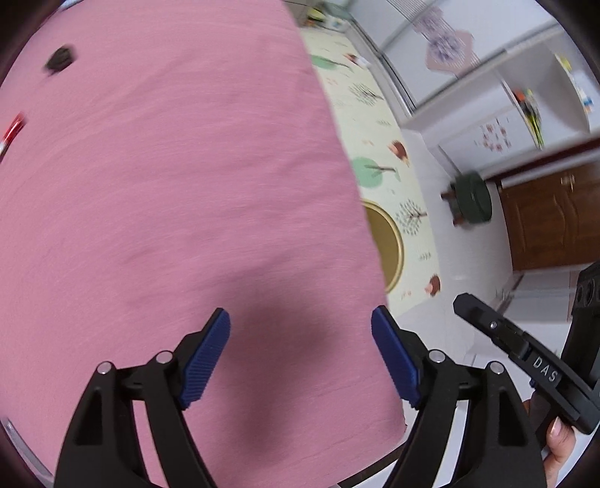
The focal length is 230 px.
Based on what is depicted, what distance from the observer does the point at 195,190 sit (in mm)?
237

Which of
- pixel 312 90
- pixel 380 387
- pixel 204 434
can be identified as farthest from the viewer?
pixel 312 90

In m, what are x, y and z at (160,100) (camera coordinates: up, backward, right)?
(0.208, -0.225, -0.193)

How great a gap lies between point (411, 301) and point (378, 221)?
0.55 m

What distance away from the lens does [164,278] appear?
0.21 metres

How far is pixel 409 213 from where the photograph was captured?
1.07 metres

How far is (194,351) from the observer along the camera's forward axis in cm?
7.7

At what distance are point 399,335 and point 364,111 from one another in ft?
4.22

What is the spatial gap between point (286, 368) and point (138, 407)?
0.19 m

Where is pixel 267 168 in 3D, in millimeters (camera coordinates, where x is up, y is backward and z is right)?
(102, -273, -41)

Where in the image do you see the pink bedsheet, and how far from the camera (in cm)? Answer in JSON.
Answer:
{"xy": [169, 188], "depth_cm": 22.6}

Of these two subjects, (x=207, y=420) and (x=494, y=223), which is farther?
(x=494, y=223)

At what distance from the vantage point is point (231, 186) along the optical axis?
0.25m

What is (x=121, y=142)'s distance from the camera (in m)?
0.20

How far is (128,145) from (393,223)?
0.68 metres

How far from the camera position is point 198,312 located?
223 millimetres

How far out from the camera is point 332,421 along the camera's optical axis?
0.832 ft

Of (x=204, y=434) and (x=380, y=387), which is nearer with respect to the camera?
(x=204, y=434)
